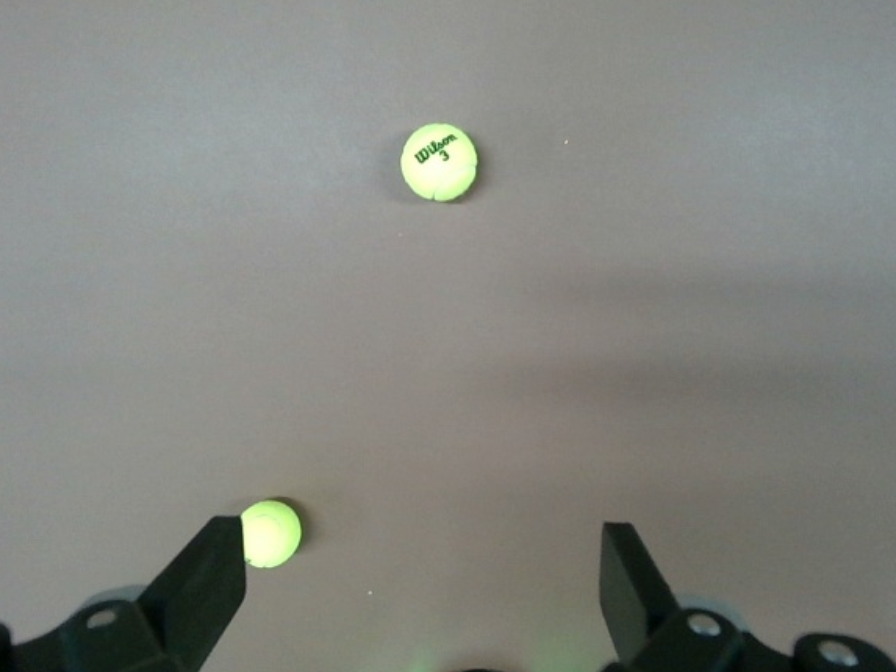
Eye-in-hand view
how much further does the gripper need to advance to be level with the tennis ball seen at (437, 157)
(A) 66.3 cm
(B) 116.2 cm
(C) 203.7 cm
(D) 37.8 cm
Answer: D
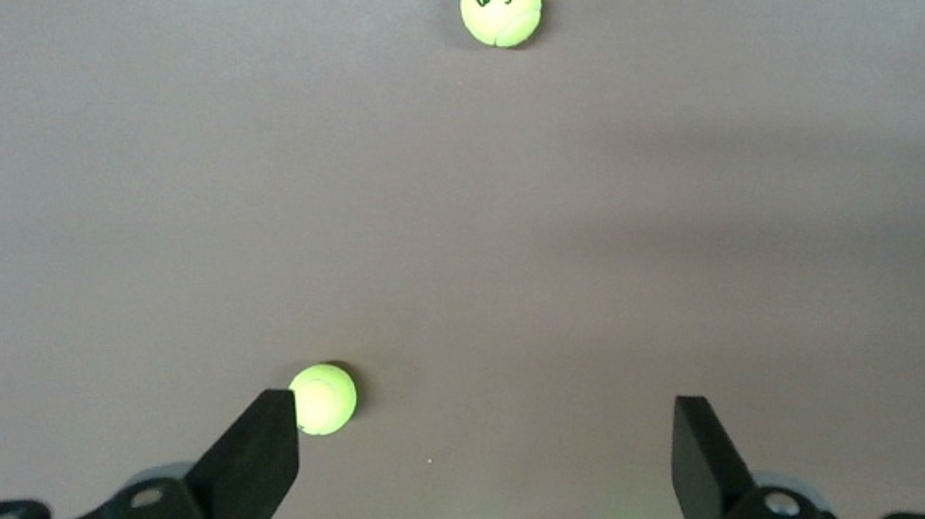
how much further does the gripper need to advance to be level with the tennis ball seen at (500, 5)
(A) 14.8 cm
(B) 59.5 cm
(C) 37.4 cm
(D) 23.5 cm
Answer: C
